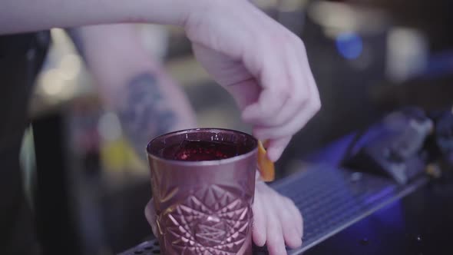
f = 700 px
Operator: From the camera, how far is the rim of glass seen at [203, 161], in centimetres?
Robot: 51.5 cm
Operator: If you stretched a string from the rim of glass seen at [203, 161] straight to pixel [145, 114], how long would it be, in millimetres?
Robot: 377 mm
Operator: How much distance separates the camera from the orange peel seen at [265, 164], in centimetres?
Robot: 62.1 cm
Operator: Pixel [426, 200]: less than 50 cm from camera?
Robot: no
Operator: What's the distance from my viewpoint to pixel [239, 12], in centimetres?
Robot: 59.4 cm
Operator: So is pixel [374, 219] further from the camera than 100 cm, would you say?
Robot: no
